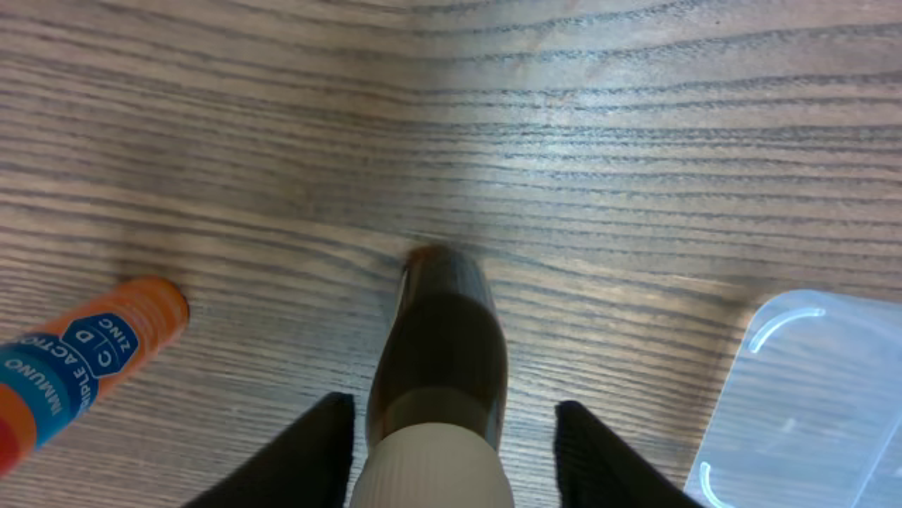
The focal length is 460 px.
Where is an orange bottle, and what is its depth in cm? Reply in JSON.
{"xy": [66, 360], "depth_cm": 12.3}
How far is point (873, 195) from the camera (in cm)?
16.8
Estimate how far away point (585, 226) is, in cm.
17.0
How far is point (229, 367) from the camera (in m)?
0.183
